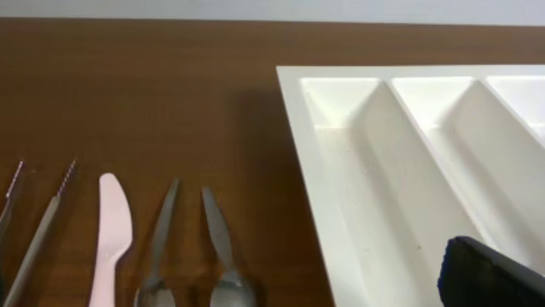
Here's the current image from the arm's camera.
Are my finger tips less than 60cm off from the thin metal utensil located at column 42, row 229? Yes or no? Yes
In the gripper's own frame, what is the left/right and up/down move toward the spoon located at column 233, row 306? 1cm right and 14cm down
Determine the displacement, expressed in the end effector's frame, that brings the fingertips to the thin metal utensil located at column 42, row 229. 12cm left, 15cm down and 17cm forward
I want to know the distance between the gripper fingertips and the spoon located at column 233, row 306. ~18cm
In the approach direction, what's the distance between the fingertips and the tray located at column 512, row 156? ~23cm
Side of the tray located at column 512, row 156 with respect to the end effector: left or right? Right
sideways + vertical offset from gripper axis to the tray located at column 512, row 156 22cm right and 12cm down
